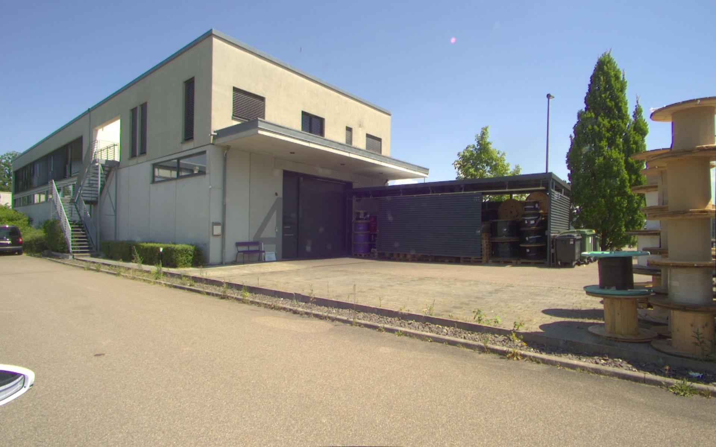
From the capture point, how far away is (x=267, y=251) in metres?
16.9

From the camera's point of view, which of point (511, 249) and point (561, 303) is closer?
point (561, 303)

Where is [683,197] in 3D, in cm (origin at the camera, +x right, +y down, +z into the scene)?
(382, -37, 430)

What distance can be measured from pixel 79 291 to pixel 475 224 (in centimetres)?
1416

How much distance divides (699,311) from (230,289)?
8.92 meters

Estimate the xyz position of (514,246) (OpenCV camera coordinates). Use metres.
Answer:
(6.68, 0.66, 15.71)

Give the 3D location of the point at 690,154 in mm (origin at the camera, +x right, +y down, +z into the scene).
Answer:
(3722, -824, 4104)

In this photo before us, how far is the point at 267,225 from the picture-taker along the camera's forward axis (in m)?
16.9

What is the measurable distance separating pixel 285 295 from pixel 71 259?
55.2 ft

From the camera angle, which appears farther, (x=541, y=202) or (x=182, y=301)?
(x=541, y=202)

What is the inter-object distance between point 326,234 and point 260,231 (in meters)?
4.62

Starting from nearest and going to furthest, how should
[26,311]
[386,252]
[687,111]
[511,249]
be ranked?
[687,111] → [26,311] → [511,249] → [386,252]

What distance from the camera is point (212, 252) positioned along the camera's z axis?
48.7 feet

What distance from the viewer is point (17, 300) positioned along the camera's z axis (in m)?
8.35

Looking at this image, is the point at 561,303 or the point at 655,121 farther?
the point at 561,303

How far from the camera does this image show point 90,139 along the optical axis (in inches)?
992

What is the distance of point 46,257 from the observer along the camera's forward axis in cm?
2083

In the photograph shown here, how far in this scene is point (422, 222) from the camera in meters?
17.7

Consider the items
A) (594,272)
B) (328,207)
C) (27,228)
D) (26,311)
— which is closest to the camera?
(26,311)

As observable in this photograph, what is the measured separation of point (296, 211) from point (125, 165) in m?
10.7

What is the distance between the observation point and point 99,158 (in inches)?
804

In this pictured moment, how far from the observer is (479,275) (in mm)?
11829

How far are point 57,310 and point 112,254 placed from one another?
12837 millimetres
